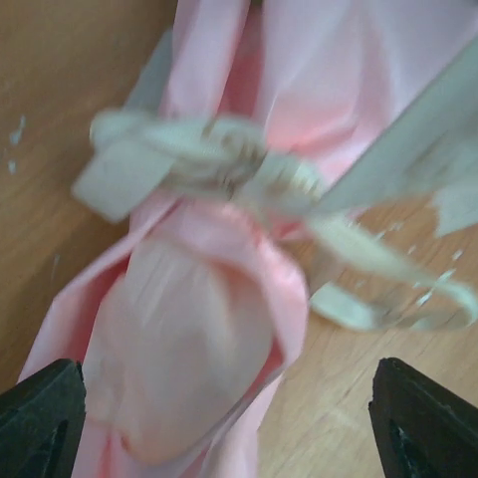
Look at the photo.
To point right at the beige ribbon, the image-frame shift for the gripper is up.
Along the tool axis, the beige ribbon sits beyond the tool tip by 0.06 metres.
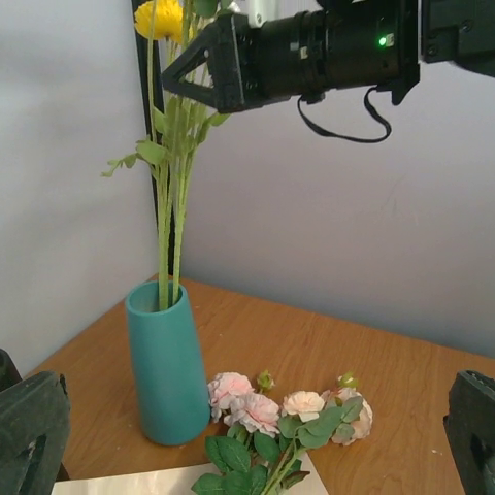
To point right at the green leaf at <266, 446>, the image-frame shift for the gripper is down.
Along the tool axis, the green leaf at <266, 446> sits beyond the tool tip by 0.27 metres.
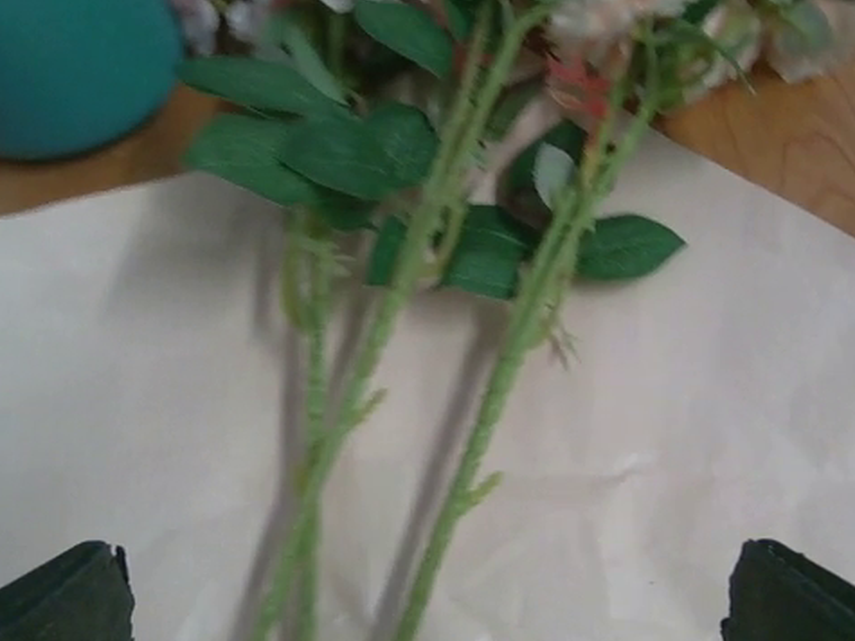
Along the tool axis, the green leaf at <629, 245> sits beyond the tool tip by 0.15 metres.
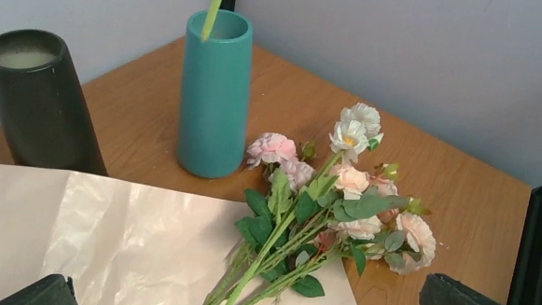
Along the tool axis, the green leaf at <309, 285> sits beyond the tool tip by 0.26 metres.
